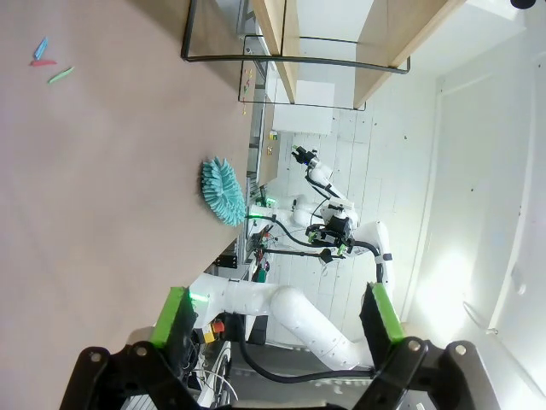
What's the z-distance of the point at (495, 136) from the camera?

around 185.5 centimetres

Compare the depth of the point at (173, 225) and the point at (509, 227); which is closer to the camera?

the point at (173, 225)

Tell which is farther away: the point at (146, 206) or the point at (177, 192).

the point at (177, 192)

The point at (476, 278) and the point at (426, 375): which one is nearer to the camera?

the point at (426, 375)

